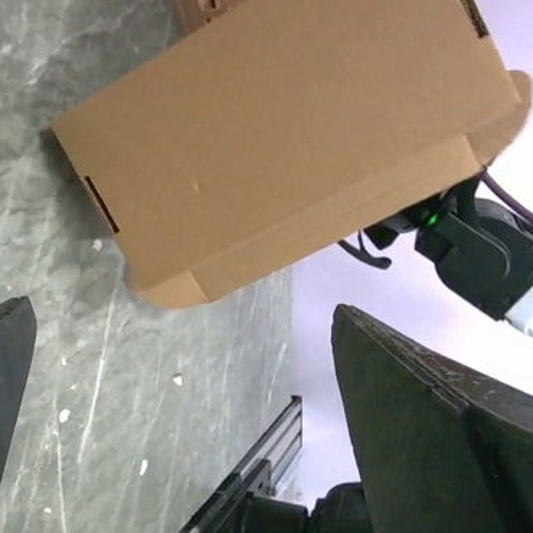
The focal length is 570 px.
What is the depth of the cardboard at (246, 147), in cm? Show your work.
Actual size ≈ 18.2 cm
Edge pixels: (111, 225), (480, 14)
Apparent size = √((480 − 111)² + (225 − 14)²) = 425 px
Depth = focal length × actual size / apparent size = 570 × 18.2 / 425 = 24.4 cm
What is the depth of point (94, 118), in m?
0.262
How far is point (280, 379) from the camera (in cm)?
71.1
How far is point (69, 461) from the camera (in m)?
0.300
